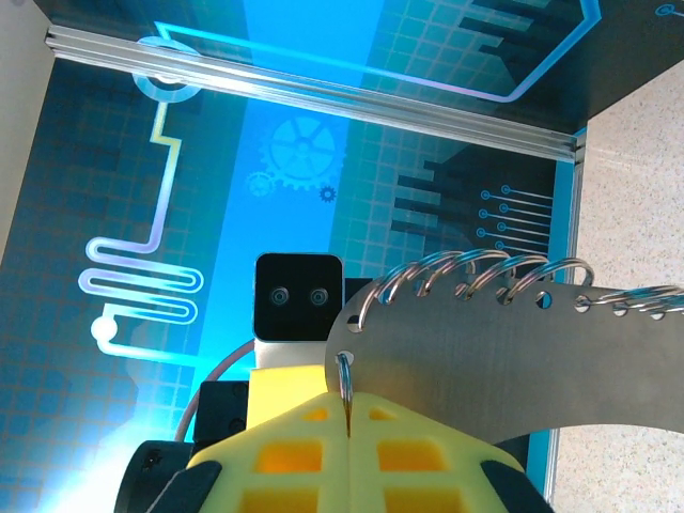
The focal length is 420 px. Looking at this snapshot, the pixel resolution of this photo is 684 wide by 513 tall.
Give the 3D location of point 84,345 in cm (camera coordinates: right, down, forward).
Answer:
(-42.5, 14.0, 68.2)

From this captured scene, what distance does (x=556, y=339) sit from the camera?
115 mm

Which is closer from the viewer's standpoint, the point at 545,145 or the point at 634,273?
the point at 634,273

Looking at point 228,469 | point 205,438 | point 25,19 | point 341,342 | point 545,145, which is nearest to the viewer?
point 228,469

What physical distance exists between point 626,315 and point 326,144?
69.9cm

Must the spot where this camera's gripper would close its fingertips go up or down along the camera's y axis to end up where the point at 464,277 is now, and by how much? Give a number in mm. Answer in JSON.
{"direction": "up", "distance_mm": 30}

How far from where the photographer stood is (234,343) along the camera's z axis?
71.3cm

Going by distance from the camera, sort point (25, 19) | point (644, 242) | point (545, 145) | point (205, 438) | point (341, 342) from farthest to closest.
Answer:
point (545, 145), point (25, 19), point (644, 242), point (205, 438), point (341, 342)

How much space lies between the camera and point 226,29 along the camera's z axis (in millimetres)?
651

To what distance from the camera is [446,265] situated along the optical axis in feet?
0.377

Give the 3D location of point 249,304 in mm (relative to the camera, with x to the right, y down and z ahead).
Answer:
(-162, 75, 724)

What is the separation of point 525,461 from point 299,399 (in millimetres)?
794

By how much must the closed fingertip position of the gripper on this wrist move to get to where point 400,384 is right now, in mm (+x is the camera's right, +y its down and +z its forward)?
(13, -2, 17)

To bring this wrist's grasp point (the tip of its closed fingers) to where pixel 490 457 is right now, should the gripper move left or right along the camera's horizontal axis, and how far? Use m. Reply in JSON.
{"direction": "right", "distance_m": 0.021}

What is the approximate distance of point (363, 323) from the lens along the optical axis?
11.1cm

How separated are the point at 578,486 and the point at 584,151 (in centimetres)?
55.3

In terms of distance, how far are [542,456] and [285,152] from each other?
69.2 centimetres

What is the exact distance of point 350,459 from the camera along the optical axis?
0.064 meters

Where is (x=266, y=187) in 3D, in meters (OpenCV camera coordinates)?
(-0.137, -0.131, 0.748)

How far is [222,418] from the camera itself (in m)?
0.167

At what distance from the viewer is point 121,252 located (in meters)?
0.705

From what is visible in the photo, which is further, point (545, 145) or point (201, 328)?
point (545, 145)

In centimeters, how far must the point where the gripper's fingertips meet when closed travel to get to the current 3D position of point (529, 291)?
6.1

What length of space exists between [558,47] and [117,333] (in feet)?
2.619

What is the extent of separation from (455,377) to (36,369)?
0.779 m

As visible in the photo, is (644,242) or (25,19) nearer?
(644,242)

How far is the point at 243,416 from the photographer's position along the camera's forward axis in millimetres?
169
